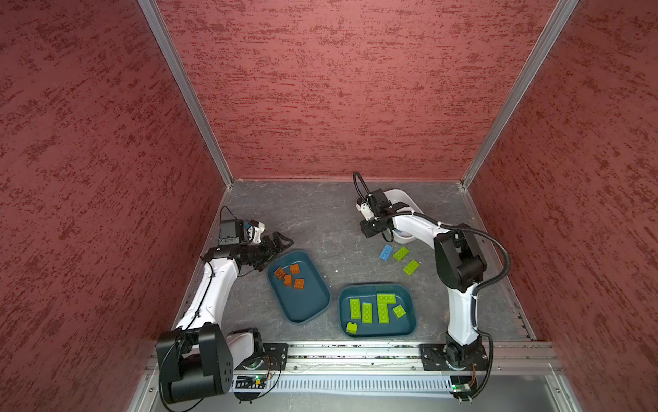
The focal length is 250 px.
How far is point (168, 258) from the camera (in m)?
0.823
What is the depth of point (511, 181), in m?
0.971
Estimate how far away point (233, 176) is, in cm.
127.6
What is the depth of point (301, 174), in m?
1.268
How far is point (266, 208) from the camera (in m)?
1.134
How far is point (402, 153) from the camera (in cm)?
115.5
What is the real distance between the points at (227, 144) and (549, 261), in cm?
130.2
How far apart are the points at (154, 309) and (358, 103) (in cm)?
98.4
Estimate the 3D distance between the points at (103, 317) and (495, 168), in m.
1.403
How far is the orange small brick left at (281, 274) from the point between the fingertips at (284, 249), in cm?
12.4
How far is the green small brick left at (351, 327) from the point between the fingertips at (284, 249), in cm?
33.0
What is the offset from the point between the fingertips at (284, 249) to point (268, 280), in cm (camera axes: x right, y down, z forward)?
-5.9, 10.8, 1.6
